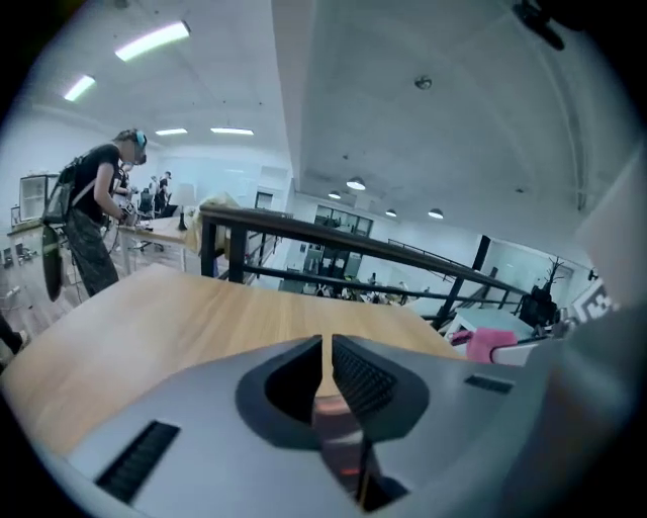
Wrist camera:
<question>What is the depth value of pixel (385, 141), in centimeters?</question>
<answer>298.5 centimeters</answer>
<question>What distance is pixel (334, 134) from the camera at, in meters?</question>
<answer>3.206 meters</answer>
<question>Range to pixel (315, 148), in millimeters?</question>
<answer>3984 millimeters</answer>
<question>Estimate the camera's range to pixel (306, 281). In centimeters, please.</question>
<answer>70.4 centimeters</answer>
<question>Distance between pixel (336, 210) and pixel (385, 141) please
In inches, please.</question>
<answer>149.1 inches</answer>
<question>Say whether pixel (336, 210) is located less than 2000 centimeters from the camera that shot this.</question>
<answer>yes</answer>
